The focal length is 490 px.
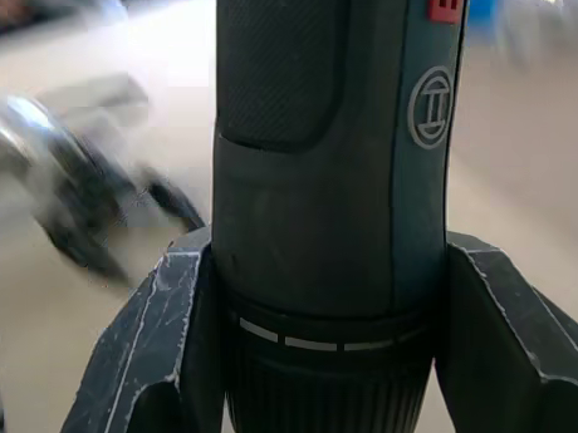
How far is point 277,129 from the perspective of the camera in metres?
0.066

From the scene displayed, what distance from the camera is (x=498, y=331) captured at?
0.213 feet

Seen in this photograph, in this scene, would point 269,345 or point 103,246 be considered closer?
point 269,345

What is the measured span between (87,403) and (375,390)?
0.042 metres

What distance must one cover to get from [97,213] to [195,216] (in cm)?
7.5

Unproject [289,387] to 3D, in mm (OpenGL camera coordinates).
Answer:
(0, -26, -79)

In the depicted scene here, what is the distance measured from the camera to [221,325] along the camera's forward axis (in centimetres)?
8.2

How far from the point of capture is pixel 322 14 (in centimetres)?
6.0

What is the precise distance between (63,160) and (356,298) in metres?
0.347

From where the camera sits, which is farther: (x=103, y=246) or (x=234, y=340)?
(x=103, y=246)

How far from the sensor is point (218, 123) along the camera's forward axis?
0.239 feet

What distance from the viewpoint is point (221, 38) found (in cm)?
6.8

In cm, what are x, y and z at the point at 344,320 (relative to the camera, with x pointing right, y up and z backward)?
(0.8, -1.5, -7.3)

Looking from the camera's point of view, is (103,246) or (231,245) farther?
(103,246)

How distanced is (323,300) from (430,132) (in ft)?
0.092

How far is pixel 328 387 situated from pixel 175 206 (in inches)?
13.78

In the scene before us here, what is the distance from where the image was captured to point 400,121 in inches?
2.55

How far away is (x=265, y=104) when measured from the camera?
6.6 centimetres

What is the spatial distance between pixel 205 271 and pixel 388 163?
33 millimetres

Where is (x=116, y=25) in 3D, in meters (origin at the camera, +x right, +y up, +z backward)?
(-0.274, 0.303, -0.761)

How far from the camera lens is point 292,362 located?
0.077 metres
